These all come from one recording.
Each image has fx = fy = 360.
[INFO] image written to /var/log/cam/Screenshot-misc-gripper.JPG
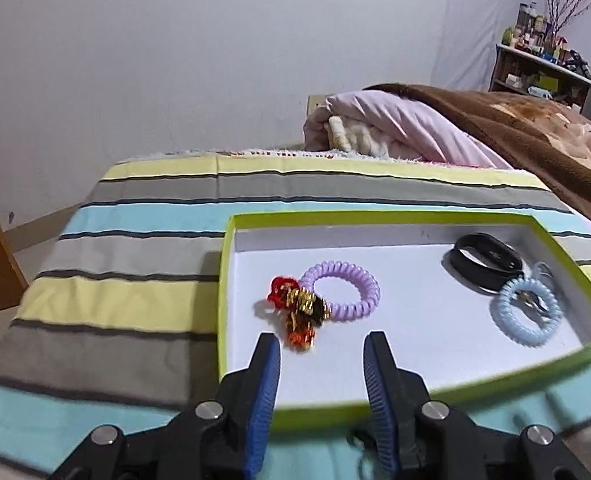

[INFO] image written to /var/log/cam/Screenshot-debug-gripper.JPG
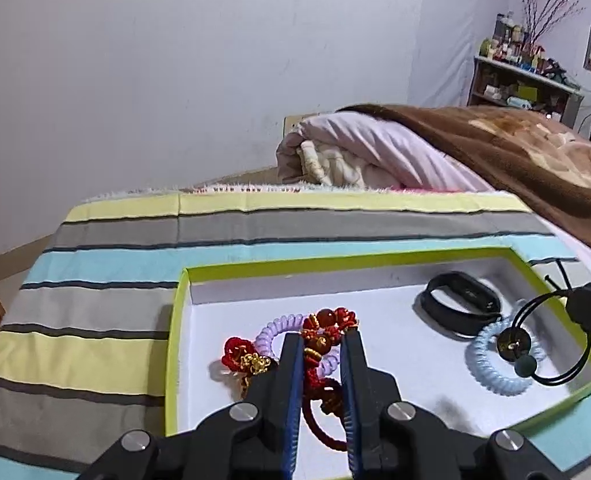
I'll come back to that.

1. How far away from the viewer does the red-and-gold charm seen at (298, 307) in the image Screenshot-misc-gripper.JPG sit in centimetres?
About 20.4 cm
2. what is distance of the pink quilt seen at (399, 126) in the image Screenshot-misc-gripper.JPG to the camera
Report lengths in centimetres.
About 61.3 cm
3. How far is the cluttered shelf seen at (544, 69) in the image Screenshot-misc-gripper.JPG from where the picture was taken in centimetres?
About 176.5 cm
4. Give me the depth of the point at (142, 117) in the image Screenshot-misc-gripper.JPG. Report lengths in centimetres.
About 108.1 cm
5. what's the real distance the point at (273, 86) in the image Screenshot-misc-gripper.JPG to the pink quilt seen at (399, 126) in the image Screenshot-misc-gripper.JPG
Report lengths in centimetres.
About 82.1 cm
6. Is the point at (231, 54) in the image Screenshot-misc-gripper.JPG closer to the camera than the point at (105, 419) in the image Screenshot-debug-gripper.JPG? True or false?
False
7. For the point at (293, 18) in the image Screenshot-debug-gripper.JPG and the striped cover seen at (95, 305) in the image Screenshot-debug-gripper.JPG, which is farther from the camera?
The point at (293, 18) in the image Screenshot-debug-gripper.JPG
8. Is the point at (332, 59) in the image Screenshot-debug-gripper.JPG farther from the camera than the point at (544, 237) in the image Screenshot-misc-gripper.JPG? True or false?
True
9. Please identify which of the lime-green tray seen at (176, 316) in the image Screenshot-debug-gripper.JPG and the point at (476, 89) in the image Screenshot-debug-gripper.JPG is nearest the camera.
The lime-green tray seen at (176, 316) in the image Screenshot-debug-gripper.JPG
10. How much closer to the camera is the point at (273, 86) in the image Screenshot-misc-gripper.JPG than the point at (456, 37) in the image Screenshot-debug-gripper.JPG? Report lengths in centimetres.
45.2 cm
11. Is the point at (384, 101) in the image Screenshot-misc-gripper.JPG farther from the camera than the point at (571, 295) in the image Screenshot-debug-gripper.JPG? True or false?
True
